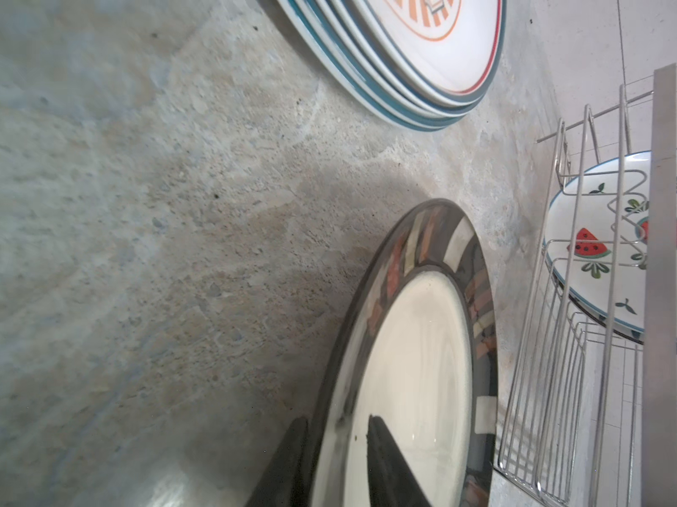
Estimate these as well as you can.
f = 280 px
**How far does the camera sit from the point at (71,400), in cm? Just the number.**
7.6

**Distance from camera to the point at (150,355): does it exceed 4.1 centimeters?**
yep

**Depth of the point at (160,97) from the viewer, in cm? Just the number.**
9.6

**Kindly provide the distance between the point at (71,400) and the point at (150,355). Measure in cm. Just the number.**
2.1

